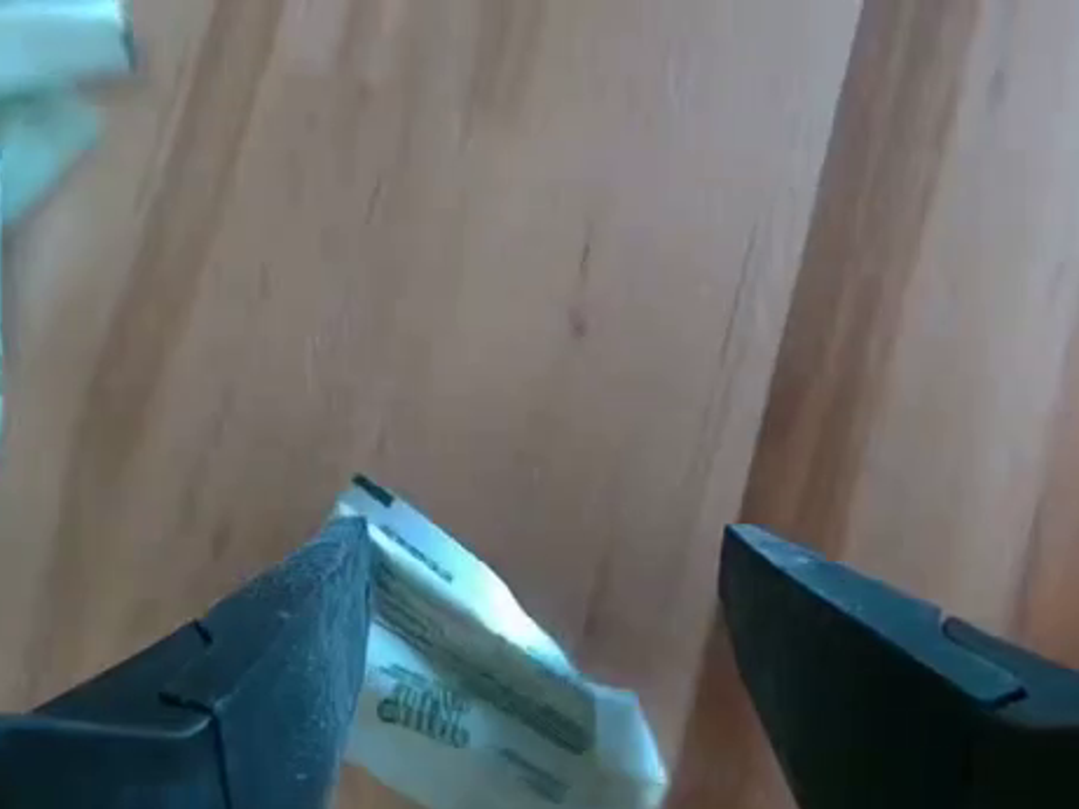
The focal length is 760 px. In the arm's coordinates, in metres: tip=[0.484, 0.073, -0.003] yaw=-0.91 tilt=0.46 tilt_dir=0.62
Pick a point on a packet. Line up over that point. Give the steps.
Packet: at (509, 744)
Spot straight below the gripper: (551, 551)
Offset right in the image: about -0.006 m
Offset up in the image: about -0.027 m
Image right, in the arm's axes = (cos(yaw), sin(yaw)) = (cos(-0.91), sin(-0.91)) = (0.614, -0.790)
Image up, in the arm's axes = (-sin(yaw), cos(yaw)) = (0.790, 0.614)
Move = offset right * image right + offset up * image up = -0.006 * (0.614, -0.790) + (-0.027) * (0.790, 0.614) = (-0.025, -0.012) m
Goal = tip + move = (0.484, 0.073) + (-0.025, -0.012) = (0.459, 0.061) m
Distance to move = sqrt((-0.025)^2 + (-0.012)^2) = 0.028 m
Lined up before the move (within 0.02 m)? 0.028 >= 0.02, so no
